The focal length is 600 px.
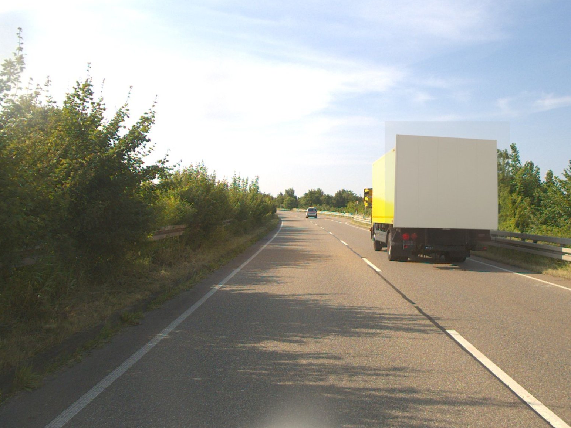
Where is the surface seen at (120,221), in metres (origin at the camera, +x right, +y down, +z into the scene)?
(-2.61, 0.11, 9.62)

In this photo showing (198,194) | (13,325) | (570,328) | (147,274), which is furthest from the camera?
(198,194)

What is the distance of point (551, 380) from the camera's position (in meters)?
5.47

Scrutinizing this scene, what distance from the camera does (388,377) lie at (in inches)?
218

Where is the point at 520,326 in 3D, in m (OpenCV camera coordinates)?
(3.21, 1.47, 8.02)

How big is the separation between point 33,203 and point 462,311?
642 centimetres

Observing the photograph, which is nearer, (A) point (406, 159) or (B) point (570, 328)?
(B) point (570, 328)

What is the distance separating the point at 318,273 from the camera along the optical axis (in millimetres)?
14783

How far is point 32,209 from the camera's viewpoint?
5.61 meters

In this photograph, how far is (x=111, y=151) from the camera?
420 inches

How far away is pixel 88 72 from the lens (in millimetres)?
9486

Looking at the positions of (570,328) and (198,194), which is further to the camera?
(198,194)

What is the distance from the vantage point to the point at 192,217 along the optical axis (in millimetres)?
16687

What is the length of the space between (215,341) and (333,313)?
241cm

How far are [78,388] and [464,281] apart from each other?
32.9 feet

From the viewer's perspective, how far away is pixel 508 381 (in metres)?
5.37

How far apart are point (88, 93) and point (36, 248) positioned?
11.6 ft

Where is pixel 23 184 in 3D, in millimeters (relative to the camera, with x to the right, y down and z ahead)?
(-2617, -281, 6123)

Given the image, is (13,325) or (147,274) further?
(147,274)

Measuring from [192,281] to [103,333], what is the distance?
17.1ft

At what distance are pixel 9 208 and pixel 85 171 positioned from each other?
294 centimetres

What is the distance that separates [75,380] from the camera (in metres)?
5.52

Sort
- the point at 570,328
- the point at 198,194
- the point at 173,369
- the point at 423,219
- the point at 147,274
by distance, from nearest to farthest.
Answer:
the point at 173,369
the point at 570,328
the point at 147,274
the point at 423,219
the point at 198,194
